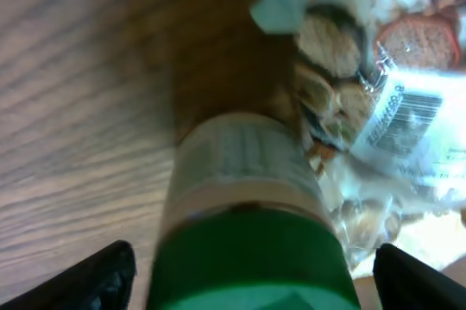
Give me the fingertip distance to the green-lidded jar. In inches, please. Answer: Around 1.2 inches, I'd say.
